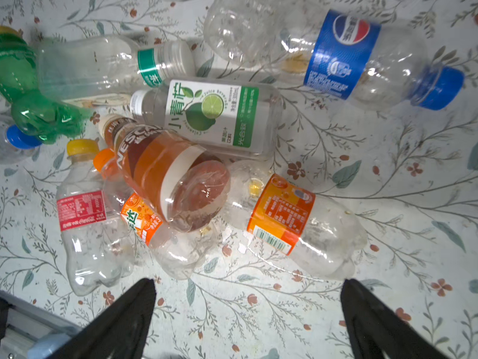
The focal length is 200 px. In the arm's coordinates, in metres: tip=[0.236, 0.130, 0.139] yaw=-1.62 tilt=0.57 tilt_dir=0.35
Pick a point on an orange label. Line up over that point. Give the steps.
Orange label: pixel (285, 217)
Spot straight below the gripper: (268, 244)
Error right in the picture ≈ 0.015 m
Error up in the picture ≈ 0.023 m
Picture right, in the arm's axes = (cos(yaw), sin(yaw)) = (cos(-1.62), sin(-1.62)) = (-0.049, -0.999)
Picture up, in the arm's axes = (-sin(yaw), cos(yaw)) = (0.999, -0.049)
Move = error right · picture right + error up · picture up = 0.015 · (-0.049, -0.999) + 0.023 · (0.999, -0.049) = (0.022, -0.016) m
Target = tip + move = (0.236, 0.130) + (0.022, -0.016) = (0.258, 0.114) m
Distance to move = √(0.022² + (-0.016)²) = 0.027 m
Already lined up (within 0.02 m)? 0.027 ≥ 0.02, so no
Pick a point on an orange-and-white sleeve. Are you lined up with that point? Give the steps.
Orange-and-white sleeve: pixel (171, 173)
Spot straight below the gripper: (268, 244)
Error right in the picture ≈ -0.060 m
Error up in the picture ≈ 0.053 m
Picture right, in the arm's axes = (cos(yaw), sin(yaw)) = (cos(-1.62), sin(-1.62)) = (-0.049, -0.999)
Picture up, in the arm's axes = (-sin(yaw), cos(yaw)) = (0.999, -0.049)
Move = error right · picture right + error up · picture up = -0.060 · (-0.049, -0.999) + 0.053 · (0.999, -0.049) = (0.056, 0.057) m
Target = tip + move = (0.236, 0.130) + (0.056, 0.057) = (0.292, 0.187) m
Distance to move = √(0.056² + 0.057²) = 0.080 m
Lined up (within 0.02 m)? 0.080 ≥ 0.02, so no
